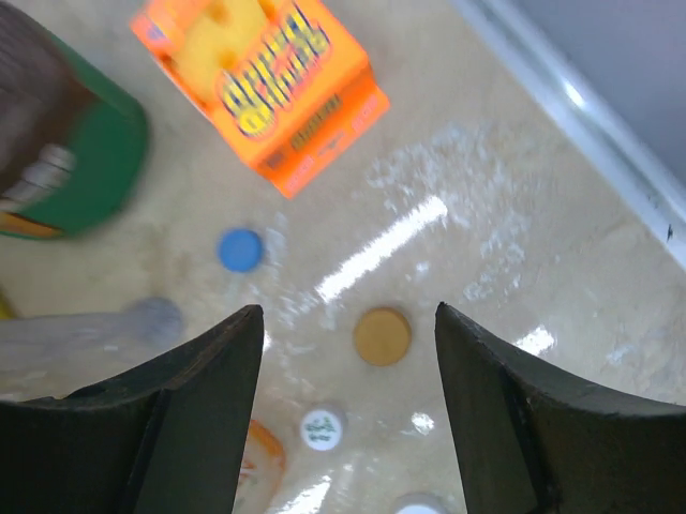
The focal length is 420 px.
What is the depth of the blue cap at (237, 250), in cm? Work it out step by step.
Real size ≈ 3.4 cm
Opposite edges: (217, 250), (264, 250)
Apparent size = 264 - 217 = 47 px
Depth = focal length * real size / apparent size = 420 * 3.4 / 47 = 30.4 cm
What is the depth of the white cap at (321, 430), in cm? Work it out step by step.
Real size ≈ 2.8 cm
Opposite edges: (321, 409), (321, 450)
Apparent size = 450 - 409 = 41 px
Depth = focal length * real size / apparent size = 420 * 2.8 / 41 = 28.7 cm
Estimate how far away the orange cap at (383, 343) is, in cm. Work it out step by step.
Real size ≈ 4.0 cm
Opposite edges: (378, 307), (387, 365)
Apparent size = sqrt((387 - 378)^2 + (365 - 307)^2) = 59 px
Depth = focal length * real size / apparent size = 420 * 4.0 / 59 = 28.5 cm
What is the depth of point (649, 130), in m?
0.289
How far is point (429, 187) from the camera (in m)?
0.295
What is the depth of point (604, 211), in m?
0.277
